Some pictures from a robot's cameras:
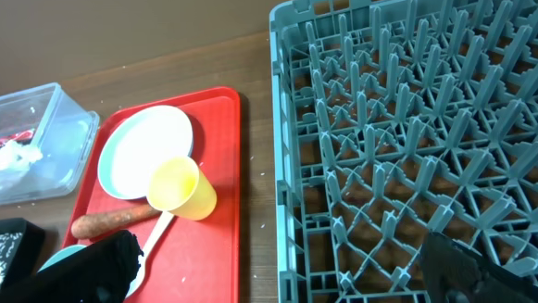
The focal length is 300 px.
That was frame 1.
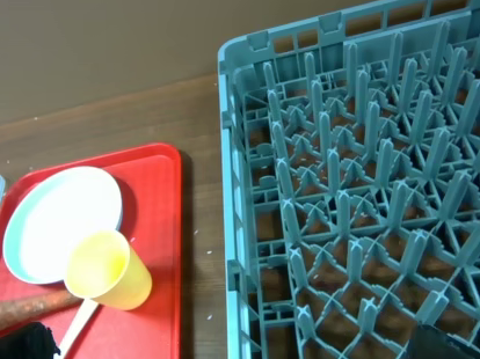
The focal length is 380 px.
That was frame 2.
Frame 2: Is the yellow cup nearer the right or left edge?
left

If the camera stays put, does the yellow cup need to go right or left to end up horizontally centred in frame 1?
right

